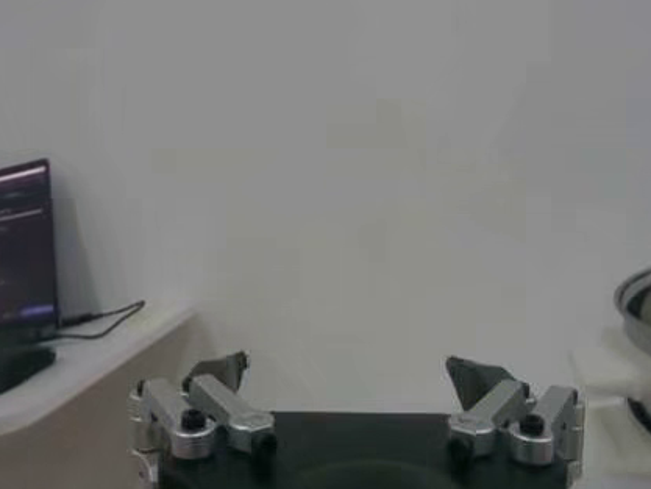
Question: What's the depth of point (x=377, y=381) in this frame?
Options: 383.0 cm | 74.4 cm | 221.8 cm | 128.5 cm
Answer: 74.4 cm

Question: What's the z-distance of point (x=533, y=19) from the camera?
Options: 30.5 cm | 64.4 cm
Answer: 64.4 cm

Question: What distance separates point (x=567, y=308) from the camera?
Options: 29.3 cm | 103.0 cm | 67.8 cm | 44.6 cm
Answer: 67.8 cm

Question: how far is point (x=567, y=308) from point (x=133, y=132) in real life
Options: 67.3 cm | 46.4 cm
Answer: 67.3 cm

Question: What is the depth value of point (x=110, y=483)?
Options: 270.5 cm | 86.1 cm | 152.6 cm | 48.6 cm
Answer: 86.1 cm

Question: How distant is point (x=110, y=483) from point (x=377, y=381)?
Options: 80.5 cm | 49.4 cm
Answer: 49.4 cm

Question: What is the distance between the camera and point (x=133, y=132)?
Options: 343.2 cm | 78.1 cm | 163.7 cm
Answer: 78.1 cm

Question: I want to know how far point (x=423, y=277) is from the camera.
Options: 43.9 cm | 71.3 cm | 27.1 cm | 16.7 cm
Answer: 71.3 cm

